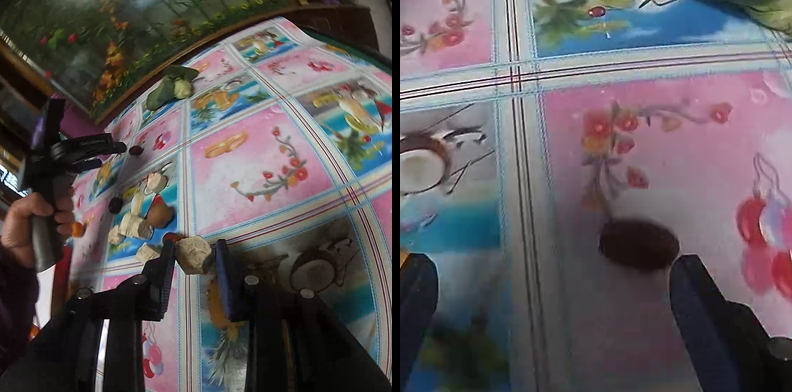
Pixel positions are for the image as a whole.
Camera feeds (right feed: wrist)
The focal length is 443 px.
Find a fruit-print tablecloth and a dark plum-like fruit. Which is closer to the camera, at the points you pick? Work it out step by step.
Fruit-print tablecloth: pixel (701, 106), depth ≈ 19.3 cm
Dark plum-like fruit: pixel (639, 244), depth ≈ 16.1 cm
Compare the depths: 16.1 < 19.3
Closer: dark plum-like fruit
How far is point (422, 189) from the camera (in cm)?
17.8
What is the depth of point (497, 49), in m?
0.217
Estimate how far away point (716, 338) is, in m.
0.079
